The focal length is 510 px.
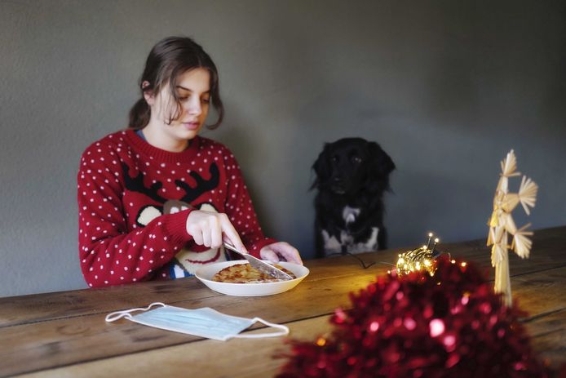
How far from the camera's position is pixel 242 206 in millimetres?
1756

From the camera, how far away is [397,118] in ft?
8.51

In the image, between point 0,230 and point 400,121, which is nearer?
point 0,230

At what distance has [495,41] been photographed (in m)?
2.87

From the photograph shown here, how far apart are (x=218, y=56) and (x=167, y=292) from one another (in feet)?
3.96

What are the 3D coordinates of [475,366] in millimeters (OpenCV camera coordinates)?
(214, 197, 566)

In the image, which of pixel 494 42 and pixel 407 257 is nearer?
pixel 407 257

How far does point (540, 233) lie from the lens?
191cm

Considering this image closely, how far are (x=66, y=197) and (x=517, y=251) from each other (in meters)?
1.58

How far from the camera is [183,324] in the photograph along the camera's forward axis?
0.89m

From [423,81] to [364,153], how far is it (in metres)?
0.68

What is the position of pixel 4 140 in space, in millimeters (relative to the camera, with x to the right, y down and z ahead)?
(-931, -161, 1711)

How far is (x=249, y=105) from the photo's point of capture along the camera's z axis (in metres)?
2.17

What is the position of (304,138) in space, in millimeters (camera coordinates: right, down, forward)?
(99, -231, 2340)

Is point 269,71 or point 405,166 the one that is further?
point 405,166

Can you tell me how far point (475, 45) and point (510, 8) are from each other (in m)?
0.33

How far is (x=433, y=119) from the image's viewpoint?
2.71 metres

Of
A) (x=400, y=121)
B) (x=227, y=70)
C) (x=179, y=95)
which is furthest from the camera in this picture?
(x=400, y=121)

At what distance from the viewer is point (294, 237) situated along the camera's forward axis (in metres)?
2.38

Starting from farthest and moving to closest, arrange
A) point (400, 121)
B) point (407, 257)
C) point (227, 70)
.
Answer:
point (400, 121), point (227, 70), point (407, 257)

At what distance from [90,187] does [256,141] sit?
93 cm

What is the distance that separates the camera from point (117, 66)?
73.3 inches

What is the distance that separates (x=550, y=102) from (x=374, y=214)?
5.27ft
